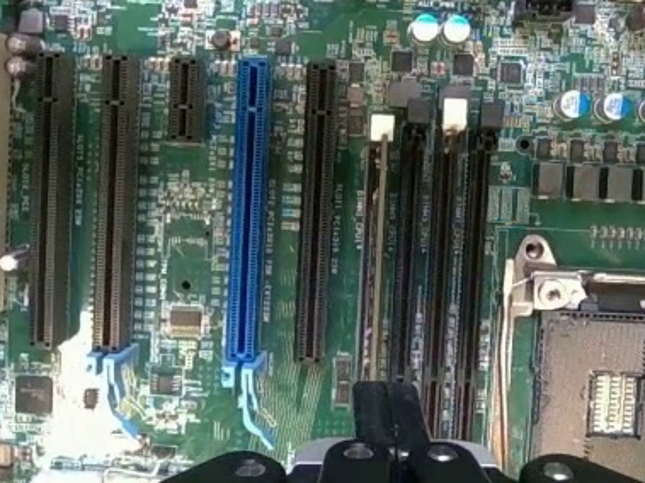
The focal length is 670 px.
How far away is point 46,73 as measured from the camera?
0.20 meters

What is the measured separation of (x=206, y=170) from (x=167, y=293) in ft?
0.13

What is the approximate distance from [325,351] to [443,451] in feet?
0.31

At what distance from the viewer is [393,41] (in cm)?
20.2

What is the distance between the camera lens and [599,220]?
20.5cm

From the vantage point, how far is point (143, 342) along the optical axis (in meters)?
0.21

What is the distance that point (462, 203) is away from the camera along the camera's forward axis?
205 millimetres

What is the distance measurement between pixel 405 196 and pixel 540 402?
7.7 cm

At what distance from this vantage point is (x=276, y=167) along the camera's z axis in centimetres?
20.7

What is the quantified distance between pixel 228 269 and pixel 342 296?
36mm

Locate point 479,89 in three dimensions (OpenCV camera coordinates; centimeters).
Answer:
(4.8, -4.7, 20.3)

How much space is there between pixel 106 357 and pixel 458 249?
0.11 meters

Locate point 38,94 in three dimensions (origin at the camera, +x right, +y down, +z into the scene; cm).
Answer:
(-8.5, -4.4, 19.9)

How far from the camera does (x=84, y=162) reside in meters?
0.21

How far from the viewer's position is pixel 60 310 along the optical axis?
21.0 cm

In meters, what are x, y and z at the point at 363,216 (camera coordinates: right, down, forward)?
(0.013, -0.008, 0.208)

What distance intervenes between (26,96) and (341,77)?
0.10m

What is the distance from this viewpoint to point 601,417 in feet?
0.69
